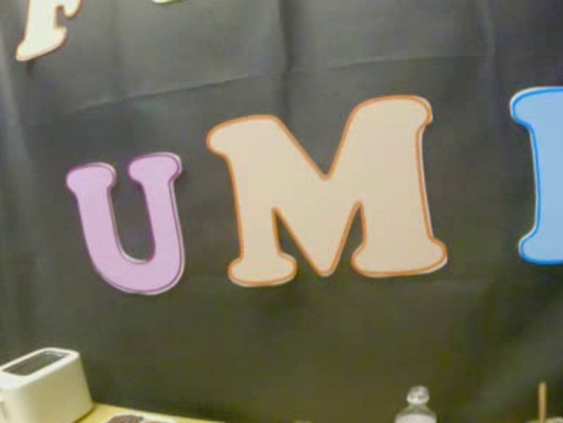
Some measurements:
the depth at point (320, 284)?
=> around 75.2 centimeters
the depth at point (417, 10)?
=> around 66.5 centimeters
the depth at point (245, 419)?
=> around 81.7 centimeters
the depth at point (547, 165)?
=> around 63.0 centimeters
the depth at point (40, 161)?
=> around 90.1 centimeters
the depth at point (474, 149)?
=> around 66.1 centimeters
